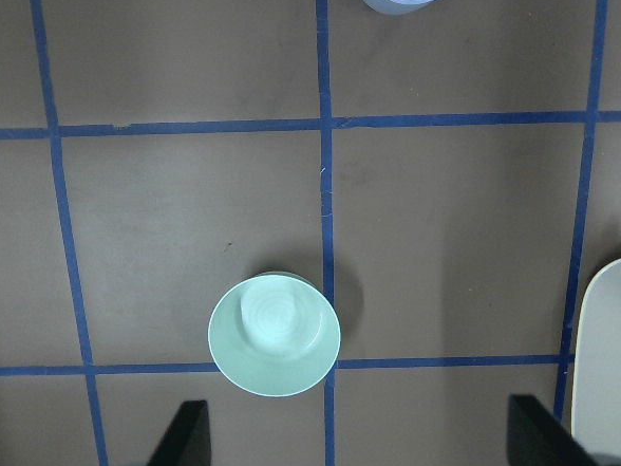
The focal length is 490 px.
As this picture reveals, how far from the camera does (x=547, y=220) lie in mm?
454

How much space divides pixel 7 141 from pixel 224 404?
0.32 metres

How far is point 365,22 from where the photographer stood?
0.41 metres

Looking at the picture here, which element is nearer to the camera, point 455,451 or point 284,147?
point 284,147

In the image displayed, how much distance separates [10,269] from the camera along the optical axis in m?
0.48

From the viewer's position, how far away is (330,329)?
0.46 m

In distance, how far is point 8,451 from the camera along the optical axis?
527 millimetres

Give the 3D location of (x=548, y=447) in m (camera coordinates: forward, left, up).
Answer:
(0.118, -0.058, -0.052)

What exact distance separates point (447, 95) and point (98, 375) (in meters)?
0.43

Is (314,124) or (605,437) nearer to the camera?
(314,124)

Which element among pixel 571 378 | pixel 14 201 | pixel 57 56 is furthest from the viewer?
pixel 571 378

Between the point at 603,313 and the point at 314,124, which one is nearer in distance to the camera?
the point at 314,124

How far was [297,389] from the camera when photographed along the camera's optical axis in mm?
459

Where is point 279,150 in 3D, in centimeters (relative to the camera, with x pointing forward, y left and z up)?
(44.2, 2.8, 7.4)

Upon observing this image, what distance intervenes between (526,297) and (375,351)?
0.511 ft

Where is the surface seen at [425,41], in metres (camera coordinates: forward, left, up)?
(0.418, -0.098, 0.163)

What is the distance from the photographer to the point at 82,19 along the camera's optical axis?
41.9cm

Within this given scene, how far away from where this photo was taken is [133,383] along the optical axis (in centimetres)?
50.4

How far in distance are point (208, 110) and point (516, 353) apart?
0.38 m

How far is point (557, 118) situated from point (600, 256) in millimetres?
139

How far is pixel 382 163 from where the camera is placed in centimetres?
44.4

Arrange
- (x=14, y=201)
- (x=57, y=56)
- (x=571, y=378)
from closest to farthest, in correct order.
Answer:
(x=57, y=56) → (x=14, y=201) → (x=571, y=378)

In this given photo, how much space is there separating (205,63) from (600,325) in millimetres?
444
